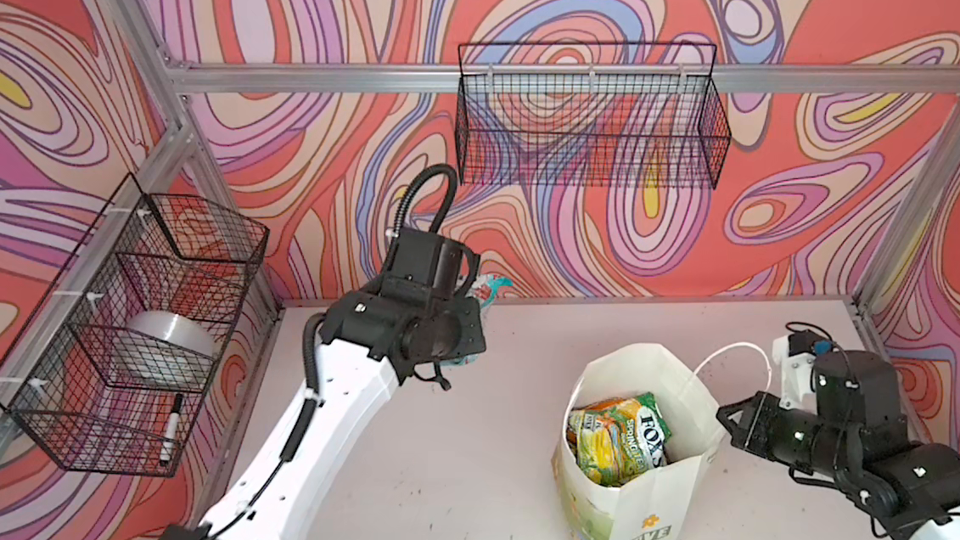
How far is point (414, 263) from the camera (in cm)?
58.9
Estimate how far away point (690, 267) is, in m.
1.229
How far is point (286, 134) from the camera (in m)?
1.003
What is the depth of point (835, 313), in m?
1.241
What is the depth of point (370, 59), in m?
0.923
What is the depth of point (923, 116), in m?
0.992
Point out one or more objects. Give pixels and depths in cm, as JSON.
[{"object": "silver tape roll", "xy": [175, 333], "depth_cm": 74.6}]
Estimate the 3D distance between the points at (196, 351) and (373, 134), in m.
0.474
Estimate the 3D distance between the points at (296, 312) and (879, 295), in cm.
117.1
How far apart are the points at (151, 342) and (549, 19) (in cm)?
67.9
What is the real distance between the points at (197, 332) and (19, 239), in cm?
19.3
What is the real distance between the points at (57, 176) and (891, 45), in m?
1.122
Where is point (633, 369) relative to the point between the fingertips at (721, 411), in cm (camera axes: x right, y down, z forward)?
-9.8, -5.1, 6.3
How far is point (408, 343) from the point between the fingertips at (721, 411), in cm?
41.2
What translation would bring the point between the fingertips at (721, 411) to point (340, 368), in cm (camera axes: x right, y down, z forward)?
-38.5, -5.5, -25.6
